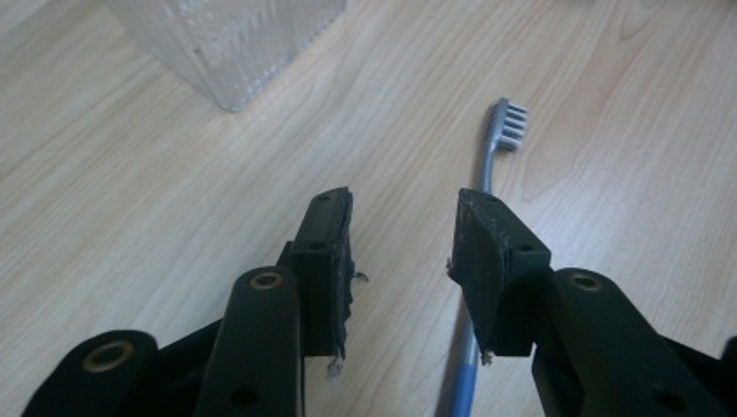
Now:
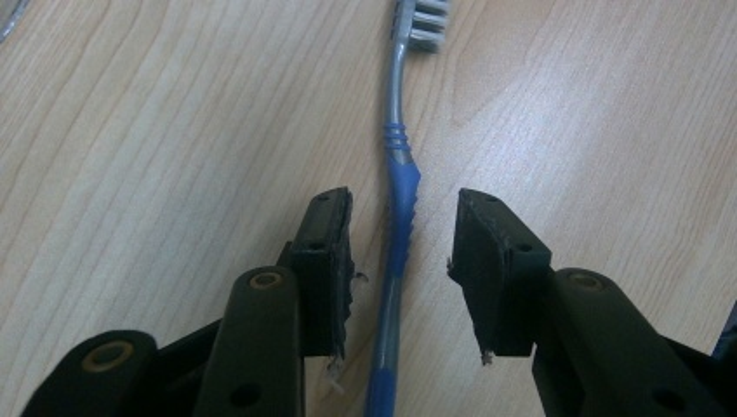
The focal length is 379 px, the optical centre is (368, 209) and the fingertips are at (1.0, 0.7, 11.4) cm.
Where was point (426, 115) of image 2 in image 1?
[505, 190]
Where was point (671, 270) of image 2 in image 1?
[690, 330]
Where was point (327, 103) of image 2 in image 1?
[438, 174]
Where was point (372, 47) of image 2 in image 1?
[471, 144]
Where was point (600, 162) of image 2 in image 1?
[629, 240]
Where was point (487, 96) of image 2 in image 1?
[547, 184]
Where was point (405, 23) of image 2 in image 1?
[497, 131]
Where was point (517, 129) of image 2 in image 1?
[567, 209]
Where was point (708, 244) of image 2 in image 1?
[718, 314]
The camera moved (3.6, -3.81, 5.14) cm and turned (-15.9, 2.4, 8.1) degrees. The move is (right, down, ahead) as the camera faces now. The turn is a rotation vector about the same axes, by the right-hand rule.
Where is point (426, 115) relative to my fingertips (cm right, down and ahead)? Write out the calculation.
Match in image 1: (505, 190)
Lens distortion: small
Corrected for the turn = (505, 190) rotated by (15.9, -2.4, -8.1) degrees = (483, 62)
Disparity in x = 483 − 426 = 57 px
Pixels from centre = 483 − 368 = 115 px
Depth = (focal length × move right − pixels from centre × move ahead) / disparity = (379 × 3.6 − 115 × 5.14) / 57 = (1364.4 − 591.1) / 57 = 773.3 / 57 = 13.6 cm
Right of the camera = (x − centre x) × depth / focal length = (426 − 368) × 13.6 / 379 = 2.1 cm
Down from the camera = (y − centre y) × depth / focal length = (115 − 209) × 13.6 / 379 = -3.4 cm
Offset = (right, down, depth) − fingertips = (2.1, -3.4, 13.6) − (1.0, 0.7, 11.4) = (1.1, -4.1, 2.2) cm
Would closing now pinch that exact spot? no
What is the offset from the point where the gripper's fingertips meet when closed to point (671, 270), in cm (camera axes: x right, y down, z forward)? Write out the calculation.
Match in image 1: (690, 330)
Lens distortion: small
Corrected for the turn = (690, 330) rotated by (15.9, -2.4, -8.1) degrees = (660, 177)
Disparity in y = 177 − 270 = -93 px
Pixels from centre = 177 − 209 = -32 px
Depth = (focal length × move down − pixels from centre × move ahead) / disparity = (379 × (-3.81) − (-32) × 5.14) / (-93) = (-1443.99 − (-164.48)) / (-93) = -1279.51 / (-93) = 13.8 cm
Right of the camera ≈ 11.2 cm
Down from the camera ≈ 2.3 cm
Offset = (right, down, depth) − fingertips = (11.2, 2.3, 13.8) − (1.0, 0.7, 11.4) = (10.2, 1.6, 2.4) cm
Would closing now pinch that exact spot? no
